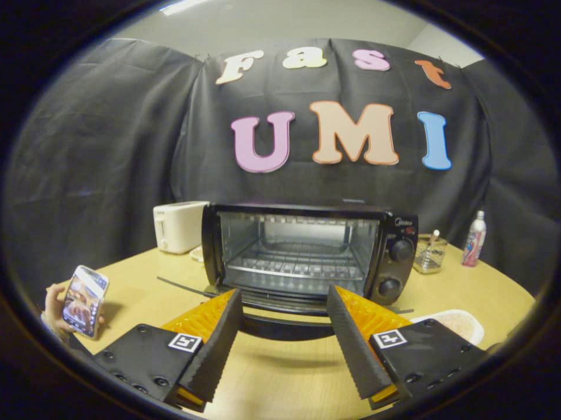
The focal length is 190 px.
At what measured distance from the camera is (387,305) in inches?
10.20

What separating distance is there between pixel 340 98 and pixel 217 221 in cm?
77.2

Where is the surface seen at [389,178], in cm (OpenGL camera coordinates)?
(42.6, 14.6, -65.8)

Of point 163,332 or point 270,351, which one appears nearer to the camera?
point 163,332

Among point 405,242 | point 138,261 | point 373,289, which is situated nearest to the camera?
point 405,242

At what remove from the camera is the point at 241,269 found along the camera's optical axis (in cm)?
32.3

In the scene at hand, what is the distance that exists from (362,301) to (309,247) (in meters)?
0.361

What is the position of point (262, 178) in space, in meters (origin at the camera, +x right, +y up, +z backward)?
(-0.077, 0.157, -0.810)

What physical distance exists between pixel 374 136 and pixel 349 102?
0.211m

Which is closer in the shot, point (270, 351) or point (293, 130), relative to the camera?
point (270, 351)

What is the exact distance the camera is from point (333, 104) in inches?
26.33

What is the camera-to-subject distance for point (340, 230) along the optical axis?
1.553ft

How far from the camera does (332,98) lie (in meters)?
0.675

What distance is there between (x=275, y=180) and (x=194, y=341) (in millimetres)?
764

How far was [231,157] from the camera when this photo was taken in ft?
2.758

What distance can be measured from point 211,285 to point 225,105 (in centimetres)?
96.0

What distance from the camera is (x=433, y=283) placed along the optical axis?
31.4cm

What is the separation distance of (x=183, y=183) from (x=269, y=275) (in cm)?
80.1

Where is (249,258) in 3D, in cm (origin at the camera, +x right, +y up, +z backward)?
(-6.4, -11.4, -37.8)

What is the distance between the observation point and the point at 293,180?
30.31 inches

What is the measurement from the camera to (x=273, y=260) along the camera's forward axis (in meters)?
0.391

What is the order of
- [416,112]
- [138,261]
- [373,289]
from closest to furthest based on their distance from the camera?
[373,289], [138,261], [416,112]

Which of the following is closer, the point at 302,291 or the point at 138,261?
the point at 302,291
